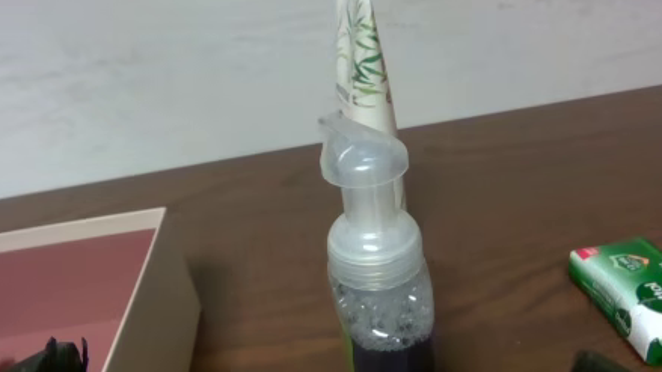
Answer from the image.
<question>260 mm — is the spot at (130, 255) closer than that to the camera? Return a boolean.</question>
<answer>False</answer>
<question>Report the depth value at the spot at (549, 243).</question>
<answer>~393 mm.</answer>
<question>Determine whether the spot at (430, 139) or the spot at (599, 280) is closer to the camera.</question>
<answer>The spot at (599, 280).</answer>
<question>How much farther into the scene does the spot at (107, 36) lie than the spot at (134, 274)?</question>
<answer>~174 mm.</answer>
<question>I want to know how far the spot at (600, 344) is from the camera.</question>
<answer>~299 mm.</answer>
<question>Between the spot at (107, 36) and the spot at (130, 255), what's the distance?</question>
<answer>~292 mm.</answer>
